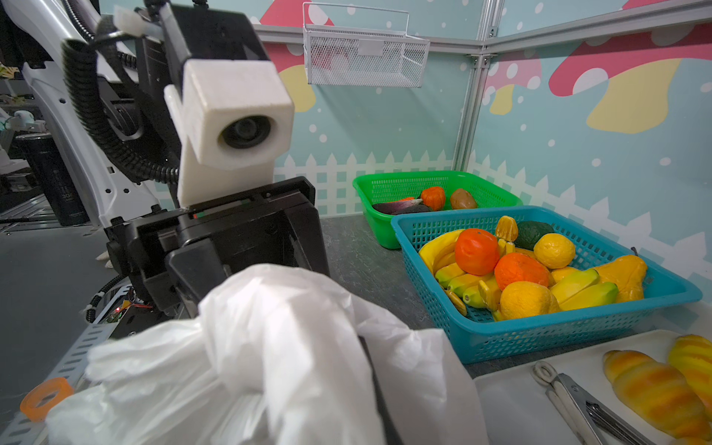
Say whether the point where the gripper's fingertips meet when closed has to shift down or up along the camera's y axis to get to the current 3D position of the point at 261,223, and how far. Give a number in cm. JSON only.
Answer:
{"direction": "up", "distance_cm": 4.5}

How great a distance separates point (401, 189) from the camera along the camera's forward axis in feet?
2.463

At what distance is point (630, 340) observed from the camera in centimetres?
36.5

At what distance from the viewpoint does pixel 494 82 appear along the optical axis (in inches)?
26.91

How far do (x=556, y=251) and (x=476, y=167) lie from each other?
39.2cm

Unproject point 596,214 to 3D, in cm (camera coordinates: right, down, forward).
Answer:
(46.9, 0.3, 47.4)

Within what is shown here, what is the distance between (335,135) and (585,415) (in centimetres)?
66.1

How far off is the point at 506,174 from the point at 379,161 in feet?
1.130

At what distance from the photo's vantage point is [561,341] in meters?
0.348

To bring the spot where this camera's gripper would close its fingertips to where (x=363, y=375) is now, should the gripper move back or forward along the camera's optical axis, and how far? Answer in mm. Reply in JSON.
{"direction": "back", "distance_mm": 37}

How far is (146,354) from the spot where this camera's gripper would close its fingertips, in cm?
6.3

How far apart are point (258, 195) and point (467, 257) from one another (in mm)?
391

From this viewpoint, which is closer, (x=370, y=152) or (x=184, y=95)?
(x=184, y=95)

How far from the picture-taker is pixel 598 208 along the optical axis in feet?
1.544

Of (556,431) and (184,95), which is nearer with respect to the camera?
(184,95)

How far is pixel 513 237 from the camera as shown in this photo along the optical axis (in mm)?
450

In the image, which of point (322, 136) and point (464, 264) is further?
point (322, 136)

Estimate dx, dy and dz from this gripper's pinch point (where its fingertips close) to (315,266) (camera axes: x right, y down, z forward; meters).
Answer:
(-0.018, -0.024, 0.040)

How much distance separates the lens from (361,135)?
71.7cm

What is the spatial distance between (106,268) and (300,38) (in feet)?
2.000

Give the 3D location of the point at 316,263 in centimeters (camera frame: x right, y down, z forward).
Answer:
(-1.8, 2.5, 13.5)

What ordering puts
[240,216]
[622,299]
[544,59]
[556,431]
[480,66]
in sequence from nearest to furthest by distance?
1. [240,216]
2. [556,431]
3. [622,299]
4. [544,59]
5. [480,66]

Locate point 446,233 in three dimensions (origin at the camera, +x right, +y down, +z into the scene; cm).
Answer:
(18.8, 3.8, 48.8)

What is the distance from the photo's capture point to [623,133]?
0.428 m

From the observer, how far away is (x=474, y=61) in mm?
699

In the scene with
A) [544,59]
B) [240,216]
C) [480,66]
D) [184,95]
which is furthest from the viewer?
[480,66]

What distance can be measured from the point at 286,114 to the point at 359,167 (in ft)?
2.201
